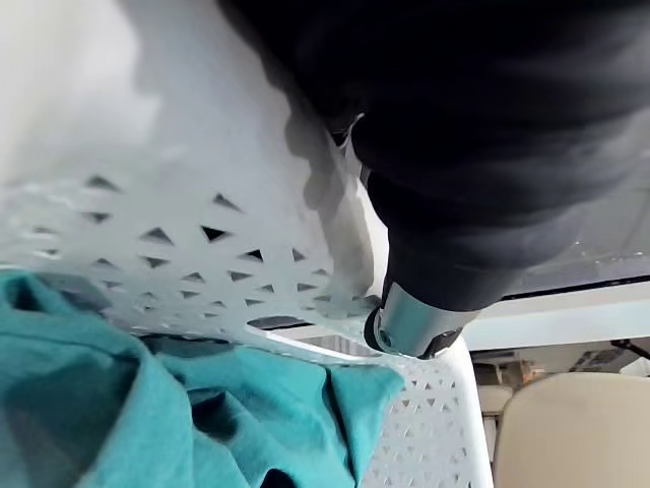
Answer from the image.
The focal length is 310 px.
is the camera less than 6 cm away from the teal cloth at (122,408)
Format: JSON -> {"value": false}
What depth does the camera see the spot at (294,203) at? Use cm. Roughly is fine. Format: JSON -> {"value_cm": 8}
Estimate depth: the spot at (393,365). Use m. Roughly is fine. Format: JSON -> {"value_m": 0.18}
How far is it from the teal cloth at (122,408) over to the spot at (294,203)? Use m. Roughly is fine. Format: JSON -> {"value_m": 0.09}
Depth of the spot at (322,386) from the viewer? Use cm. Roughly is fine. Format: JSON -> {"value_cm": 15}
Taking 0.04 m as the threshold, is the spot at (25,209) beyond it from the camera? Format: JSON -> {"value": true}
